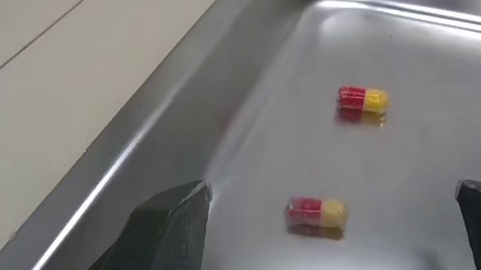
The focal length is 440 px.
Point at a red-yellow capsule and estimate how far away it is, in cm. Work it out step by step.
Location: (305, 212)
Endpoints: (286, 211), (347, 214)
Size in pixels = √((347 − 286)² + (214 − 211)²) = 61 px
Real size ≈ 1.6 cm
Distance from the camera = focal length × real size ÷ size in pixels = 440 × 1.6 ÷ 61 = 11.5 cm
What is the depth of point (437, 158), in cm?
14.0
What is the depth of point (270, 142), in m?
0.15
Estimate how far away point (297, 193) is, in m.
0.13
